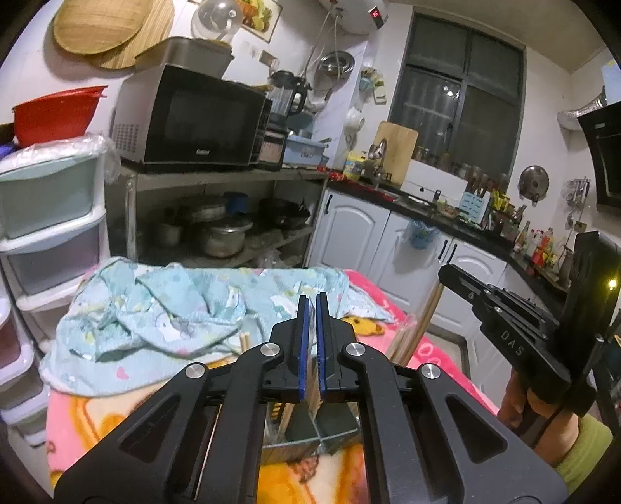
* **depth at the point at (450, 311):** 133 cm
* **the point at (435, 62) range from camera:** 144 cm
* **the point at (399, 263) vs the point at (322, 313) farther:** The point at (399, 263)
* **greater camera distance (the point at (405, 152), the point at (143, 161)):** The point at (405, 152)
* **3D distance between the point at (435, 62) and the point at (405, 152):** 101 cm
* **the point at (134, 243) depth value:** 48 cm
